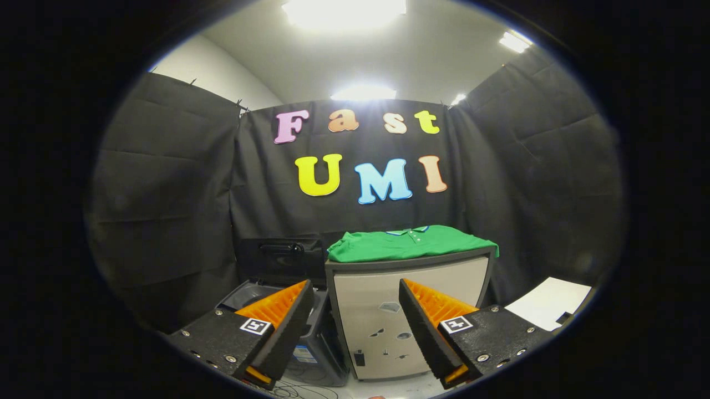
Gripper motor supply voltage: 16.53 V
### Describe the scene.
A wide fisheye view shows a black-draped area with colorful letters spelling "Fast UMI" on the back. A green collared shirt lies on top of a pale cabinet with dark edges, next to a dark gray bin. Two gripper fingers with orange parts reach in from the bottom.

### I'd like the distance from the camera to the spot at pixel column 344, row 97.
1303 mm

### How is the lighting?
The scene is brightly lit from overhead, with the ceiling lights blown out to white.

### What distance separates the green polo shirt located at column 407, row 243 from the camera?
452 mm

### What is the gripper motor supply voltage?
16.53 V

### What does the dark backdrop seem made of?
Black fabric

